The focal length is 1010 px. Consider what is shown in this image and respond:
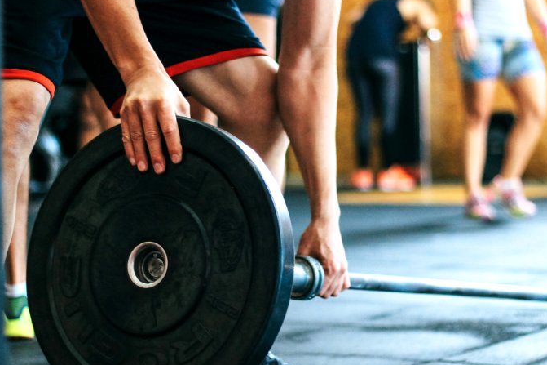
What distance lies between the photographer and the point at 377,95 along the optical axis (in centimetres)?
755

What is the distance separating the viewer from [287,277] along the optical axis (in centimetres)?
122

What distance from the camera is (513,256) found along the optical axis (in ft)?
11.5

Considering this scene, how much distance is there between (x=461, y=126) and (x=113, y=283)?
293 inches

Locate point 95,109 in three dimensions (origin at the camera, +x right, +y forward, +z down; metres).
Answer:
(-0.45, 2.56, -0.18)

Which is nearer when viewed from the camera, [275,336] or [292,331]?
[275,336]

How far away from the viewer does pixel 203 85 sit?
172 centimetres

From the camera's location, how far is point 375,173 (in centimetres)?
890

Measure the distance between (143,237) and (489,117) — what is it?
683 centimetres

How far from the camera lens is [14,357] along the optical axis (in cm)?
208

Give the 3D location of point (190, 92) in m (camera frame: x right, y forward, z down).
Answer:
(-0.14, 1.74, -0.15)

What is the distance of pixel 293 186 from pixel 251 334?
6.93 metres

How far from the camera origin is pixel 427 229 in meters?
4.59

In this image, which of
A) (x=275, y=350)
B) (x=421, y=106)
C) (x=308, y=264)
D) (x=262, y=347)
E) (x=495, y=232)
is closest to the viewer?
(x=262, y=347)

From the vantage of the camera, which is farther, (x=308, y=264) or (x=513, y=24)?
(x=513, y=24)

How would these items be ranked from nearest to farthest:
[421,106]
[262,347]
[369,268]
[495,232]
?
[262,347] → [369,268] → [495,232] → [421,106]

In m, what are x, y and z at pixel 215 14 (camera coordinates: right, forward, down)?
(-0.10, 1.74, -0.29)

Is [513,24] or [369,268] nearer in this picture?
[369,268]

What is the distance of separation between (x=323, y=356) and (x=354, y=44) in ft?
18.1

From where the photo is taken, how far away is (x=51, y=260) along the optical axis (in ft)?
4.56

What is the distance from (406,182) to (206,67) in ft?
20.4

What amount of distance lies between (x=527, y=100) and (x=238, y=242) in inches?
149

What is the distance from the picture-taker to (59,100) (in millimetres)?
7122
